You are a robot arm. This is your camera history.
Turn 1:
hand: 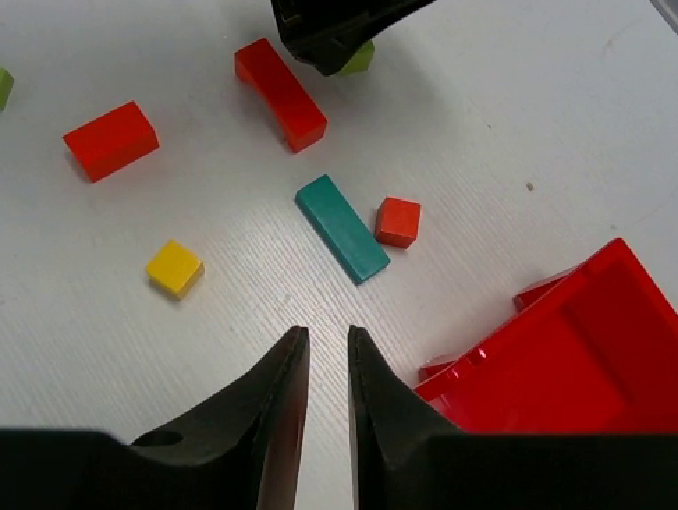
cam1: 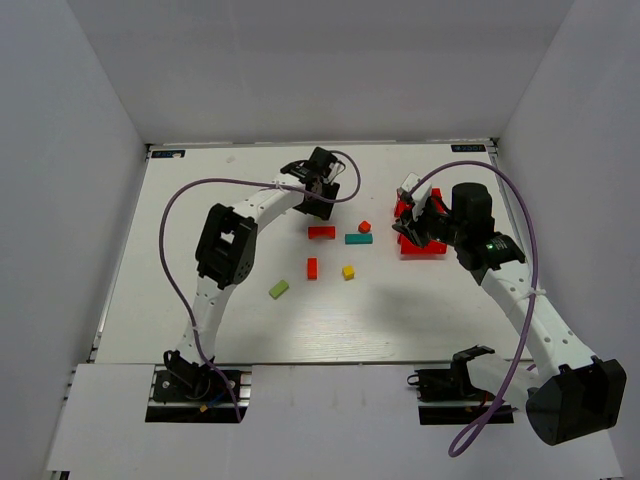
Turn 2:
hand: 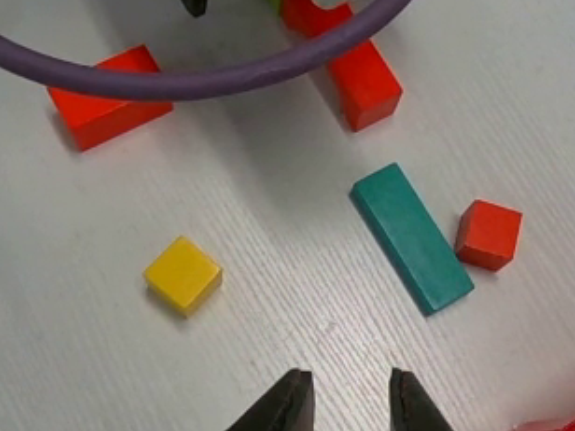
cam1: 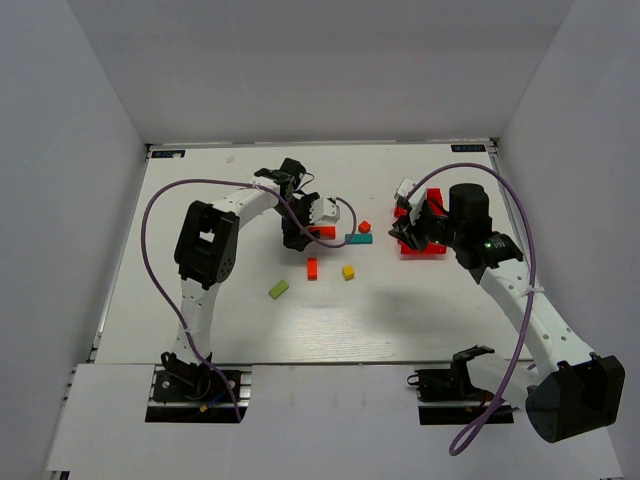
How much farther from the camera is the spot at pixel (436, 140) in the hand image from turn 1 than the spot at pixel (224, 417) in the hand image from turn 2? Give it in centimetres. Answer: 7.5 cm
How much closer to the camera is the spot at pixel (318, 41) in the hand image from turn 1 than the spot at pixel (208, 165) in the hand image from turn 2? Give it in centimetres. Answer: 6.4 cm
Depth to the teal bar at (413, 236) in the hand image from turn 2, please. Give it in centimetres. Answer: 35.7 cm
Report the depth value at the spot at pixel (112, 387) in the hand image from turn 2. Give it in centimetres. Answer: 33.7 cm
